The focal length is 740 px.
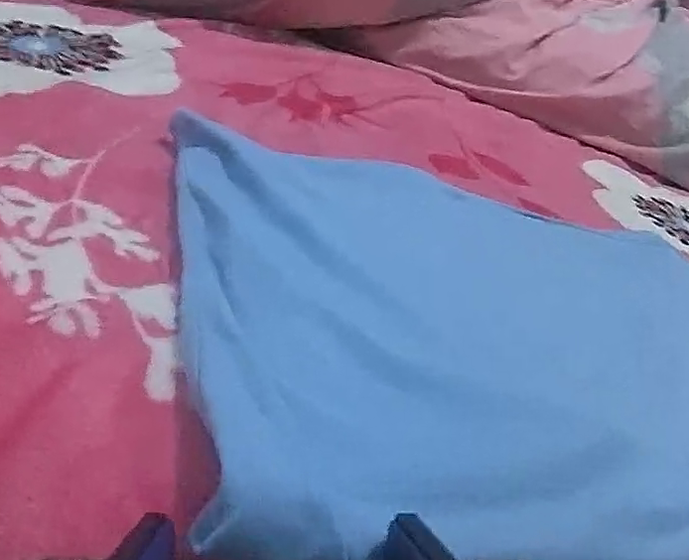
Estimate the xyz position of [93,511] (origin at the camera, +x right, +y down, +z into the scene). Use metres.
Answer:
(-0.058, 0.053, 0.160)

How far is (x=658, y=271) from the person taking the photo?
486 mm

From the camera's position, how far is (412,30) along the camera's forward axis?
0.808m

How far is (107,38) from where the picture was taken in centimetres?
55.1

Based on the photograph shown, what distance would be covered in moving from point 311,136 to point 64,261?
0.902ft

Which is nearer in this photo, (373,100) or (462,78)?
(373,100)

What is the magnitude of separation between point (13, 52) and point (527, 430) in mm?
421

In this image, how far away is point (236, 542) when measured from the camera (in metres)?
0.157

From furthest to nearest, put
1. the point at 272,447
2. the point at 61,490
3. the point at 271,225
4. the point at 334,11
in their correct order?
1. the point at 334,11
2. the point at 271,225
3. the point at 272,447
4. the point at 61,490

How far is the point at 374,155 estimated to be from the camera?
0.501 m

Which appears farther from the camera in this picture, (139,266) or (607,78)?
(607,78)

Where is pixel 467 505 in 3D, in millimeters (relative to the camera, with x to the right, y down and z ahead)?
(37, 65, 208)

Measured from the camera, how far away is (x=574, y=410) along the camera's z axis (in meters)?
0.274

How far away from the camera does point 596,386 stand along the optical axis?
11.71 inches

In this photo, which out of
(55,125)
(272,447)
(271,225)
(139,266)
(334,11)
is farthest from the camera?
(334,11)

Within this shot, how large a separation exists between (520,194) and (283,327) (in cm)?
34.9

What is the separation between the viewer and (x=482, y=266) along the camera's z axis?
0.365m

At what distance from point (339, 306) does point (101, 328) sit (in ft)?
0.300

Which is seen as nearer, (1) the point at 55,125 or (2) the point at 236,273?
(2) the point at 236,273

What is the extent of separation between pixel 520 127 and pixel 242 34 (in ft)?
0.976

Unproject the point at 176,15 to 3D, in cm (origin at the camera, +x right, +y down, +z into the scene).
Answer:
(-15.6, -25.8, 67.4)

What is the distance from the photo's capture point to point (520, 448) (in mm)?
241

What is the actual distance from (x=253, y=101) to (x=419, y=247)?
0.234m
